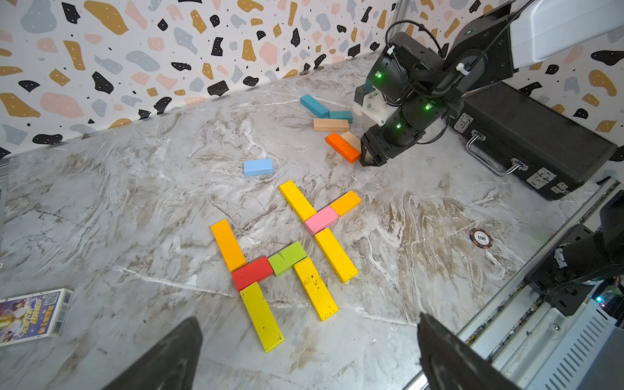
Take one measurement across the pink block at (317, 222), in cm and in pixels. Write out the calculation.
Physical span ≈ 6.3 cm
Edge pixels: (307, 229), (335, 211)
Span in pixels = √((335 - 307)² + (229 - 211)²) = 33 px
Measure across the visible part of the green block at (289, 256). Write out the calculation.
Physical span ≈ 5.7 cm
Edge pixels: (272, 267), (303, 249)
Span in pixels = √((303 - 272)² + (267 - 249)²) = 36 px
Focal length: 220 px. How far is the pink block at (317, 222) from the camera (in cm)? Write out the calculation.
Depth = focal length × physical span / span in pixels = 220 × 6.3 / 33 = 42.0 cm
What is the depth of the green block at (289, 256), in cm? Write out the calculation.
Depth = focal length × physical span / span in pixels = 220 × 5.7 / 36 = 34.8 cm
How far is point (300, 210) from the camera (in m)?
0.41
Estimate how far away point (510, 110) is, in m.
0.52
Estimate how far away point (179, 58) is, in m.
0.52
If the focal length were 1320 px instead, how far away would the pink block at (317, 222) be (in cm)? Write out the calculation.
Depth = focal length × physical span / span in pixels = 1320 × 6.3 / 33 = 252.0 cm
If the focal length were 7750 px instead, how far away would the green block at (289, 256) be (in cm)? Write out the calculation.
Depth = focal length × physical span / span in pixels = 7750 × 5.7 / 36 = 1227.1 cm
